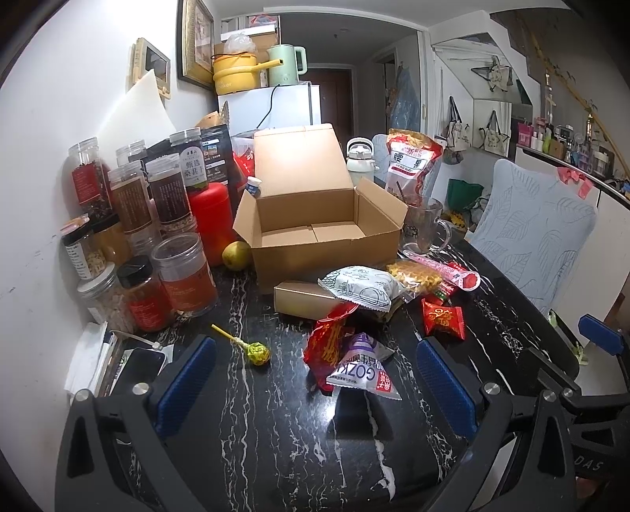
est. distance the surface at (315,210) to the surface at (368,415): 45.7 cm.
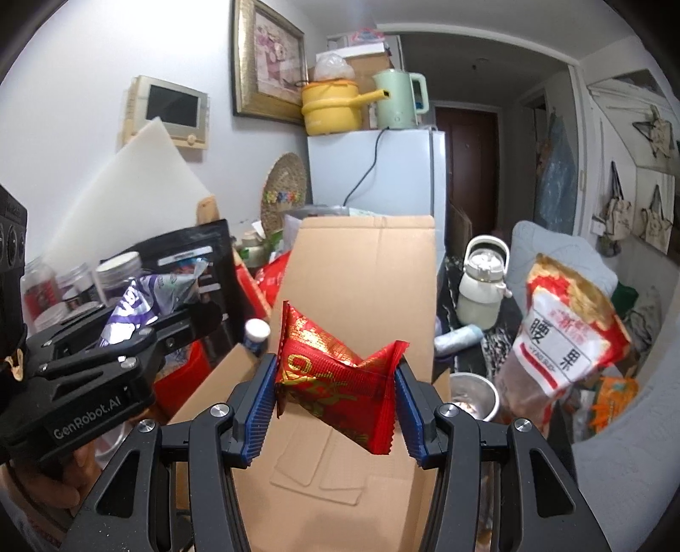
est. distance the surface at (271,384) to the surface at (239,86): 76.7 cm.
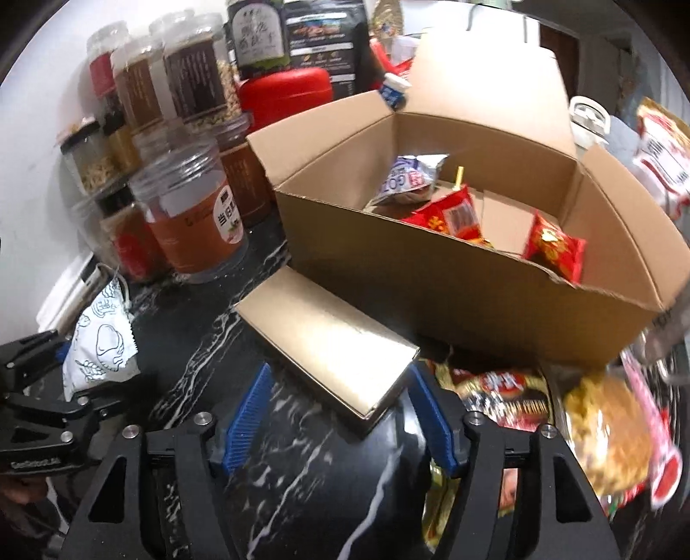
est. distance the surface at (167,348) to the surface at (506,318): 23.1 cm.
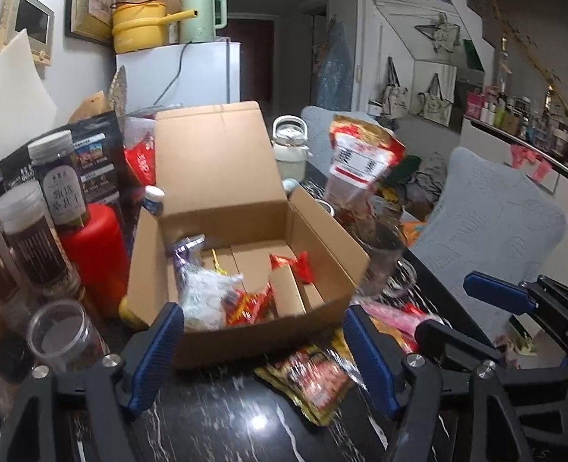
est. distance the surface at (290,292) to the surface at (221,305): 9.0 cm.
